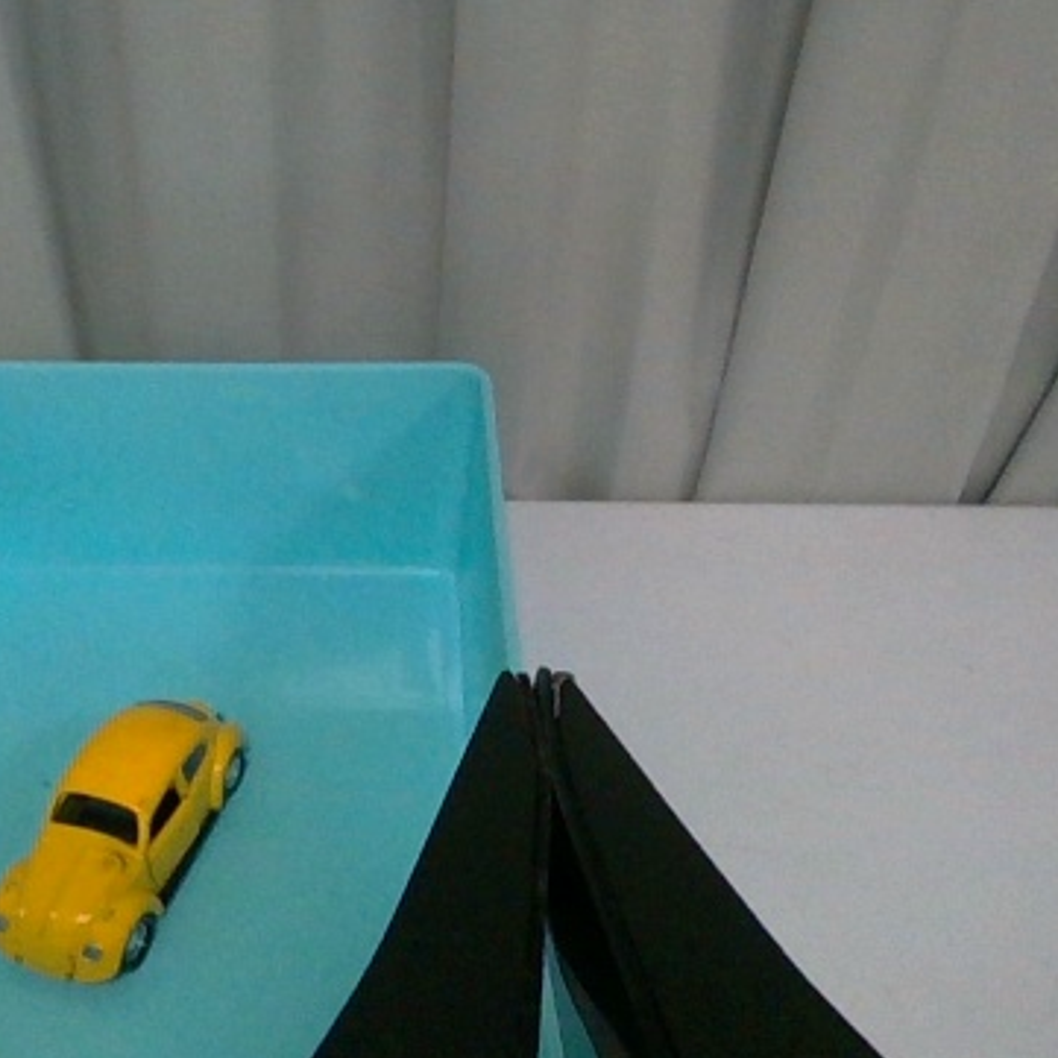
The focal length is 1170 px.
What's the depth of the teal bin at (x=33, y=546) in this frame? about 522 millimeters
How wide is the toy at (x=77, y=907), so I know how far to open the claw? about 46 millimeters
